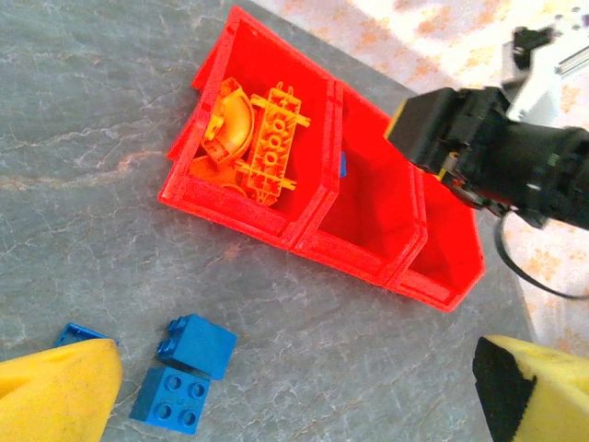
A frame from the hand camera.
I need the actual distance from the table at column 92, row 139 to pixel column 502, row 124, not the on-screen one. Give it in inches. About 11.9 inches.
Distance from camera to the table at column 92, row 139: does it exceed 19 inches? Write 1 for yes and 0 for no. 0
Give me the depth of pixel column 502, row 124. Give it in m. About 0.247 meters.
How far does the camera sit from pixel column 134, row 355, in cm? About 24.7 centimeters.
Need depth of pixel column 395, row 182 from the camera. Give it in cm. About 42.2 centimeters.
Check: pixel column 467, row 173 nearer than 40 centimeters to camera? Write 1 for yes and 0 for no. 1
